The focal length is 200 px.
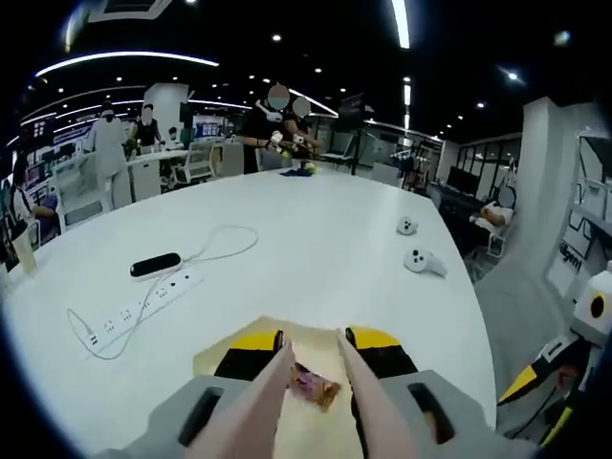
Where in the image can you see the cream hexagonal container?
[222,353]

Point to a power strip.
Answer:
[134,311]

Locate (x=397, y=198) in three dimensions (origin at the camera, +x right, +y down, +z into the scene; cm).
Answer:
(55.8, -23.8, 120.9)

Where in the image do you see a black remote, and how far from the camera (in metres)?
(155, 264), 0.316 metres

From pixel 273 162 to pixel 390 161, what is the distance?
14.606ft

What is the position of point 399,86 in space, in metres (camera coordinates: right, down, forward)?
(1.929, -3.246, 3.217)

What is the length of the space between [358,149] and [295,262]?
1.739m

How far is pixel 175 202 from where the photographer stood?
0.642 meters

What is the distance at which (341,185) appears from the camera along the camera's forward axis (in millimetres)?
1266

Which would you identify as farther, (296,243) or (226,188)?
(226,188)

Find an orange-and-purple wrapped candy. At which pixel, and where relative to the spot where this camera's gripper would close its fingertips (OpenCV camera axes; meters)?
[315,387], offset (0.007, 0.116, 0.051)

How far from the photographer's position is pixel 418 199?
4.376 ft

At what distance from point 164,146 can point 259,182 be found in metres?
3.158

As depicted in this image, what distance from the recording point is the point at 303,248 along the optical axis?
0.492 meters

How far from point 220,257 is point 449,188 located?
3.772 meters

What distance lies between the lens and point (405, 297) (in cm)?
36.7

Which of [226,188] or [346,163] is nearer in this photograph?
[226,188]

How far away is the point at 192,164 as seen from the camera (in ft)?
7.344

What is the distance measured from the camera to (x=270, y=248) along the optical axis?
46.6 cm

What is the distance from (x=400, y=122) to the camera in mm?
4919

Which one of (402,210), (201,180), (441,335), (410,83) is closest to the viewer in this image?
(441,335)
